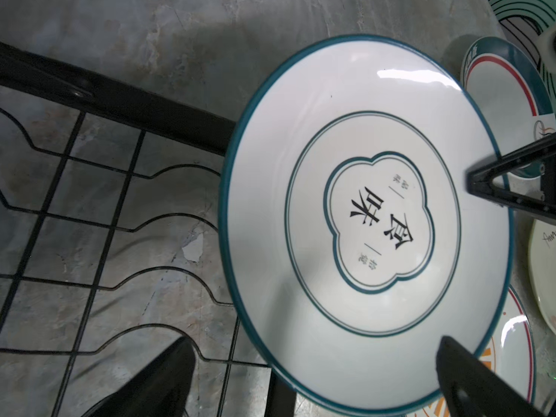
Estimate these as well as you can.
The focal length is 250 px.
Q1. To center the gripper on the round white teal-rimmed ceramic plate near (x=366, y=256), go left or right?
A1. right

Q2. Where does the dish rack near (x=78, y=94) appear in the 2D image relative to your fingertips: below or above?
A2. above

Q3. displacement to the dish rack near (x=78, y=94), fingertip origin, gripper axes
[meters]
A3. left: 0.134; up: 0.074; forward: 0.091

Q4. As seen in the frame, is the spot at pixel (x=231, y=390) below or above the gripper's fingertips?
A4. below

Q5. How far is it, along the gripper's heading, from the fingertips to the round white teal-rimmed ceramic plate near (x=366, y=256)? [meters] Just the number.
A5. 0.061

